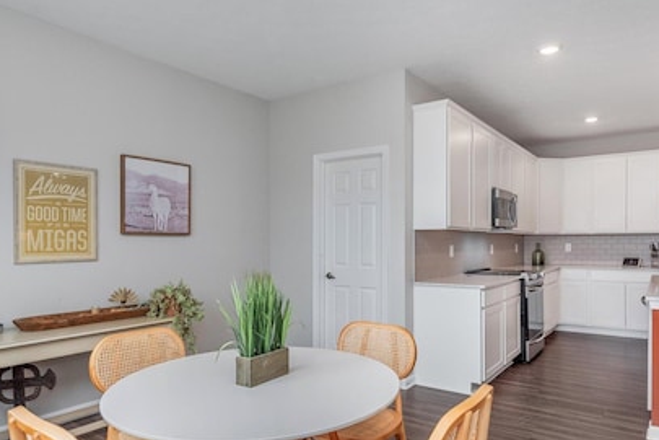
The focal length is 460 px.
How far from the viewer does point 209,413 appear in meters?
1.43

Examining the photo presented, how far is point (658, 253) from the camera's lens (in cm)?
591

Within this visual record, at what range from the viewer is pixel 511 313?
4381mm

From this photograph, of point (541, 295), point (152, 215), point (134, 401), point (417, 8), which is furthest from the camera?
point (541, 295)

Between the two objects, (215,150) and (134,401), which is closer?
(134,401)

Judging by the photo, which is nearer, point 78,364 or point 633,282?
point 78,364

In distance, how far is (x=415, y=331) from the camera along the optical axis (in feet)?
13.2

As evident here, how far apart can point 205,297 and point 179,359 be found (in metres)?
2.05

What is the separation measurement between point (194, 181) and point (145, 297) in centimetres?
109

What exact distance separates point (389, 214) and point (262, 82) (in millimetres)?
1699

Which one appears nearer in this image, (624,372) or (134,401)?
(134,401)

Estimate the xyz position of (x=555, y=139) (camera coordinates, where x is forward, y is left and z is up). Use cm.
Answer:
(665, -326, 115)

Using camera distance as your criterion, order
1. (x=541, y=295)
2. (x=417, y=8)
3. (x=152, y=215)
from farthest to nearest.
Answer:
(x=541, y=295) → (x=152, y=215) → (x=417, y=8)

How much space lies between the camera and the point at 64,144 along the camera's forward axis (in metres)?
3.28

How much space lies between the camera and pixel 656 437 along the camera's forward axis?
280 cm

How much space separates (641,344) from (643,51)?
344 centimetres

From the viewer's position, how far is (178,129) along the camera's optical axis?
4.03m

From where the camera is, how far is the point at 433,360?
3909 mm

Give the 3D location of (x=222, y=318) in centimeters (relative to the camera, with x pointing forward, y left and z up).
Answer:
(434, 101, -94)

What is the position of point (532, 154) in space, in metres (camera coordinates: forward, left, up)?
(6.61, -2.92, 0.93)

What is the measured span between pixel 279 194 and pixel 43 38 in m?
2.34

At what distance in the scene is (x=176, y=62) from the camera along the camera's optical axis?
3904mm

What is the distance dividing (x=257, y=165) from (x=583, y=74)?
311cm
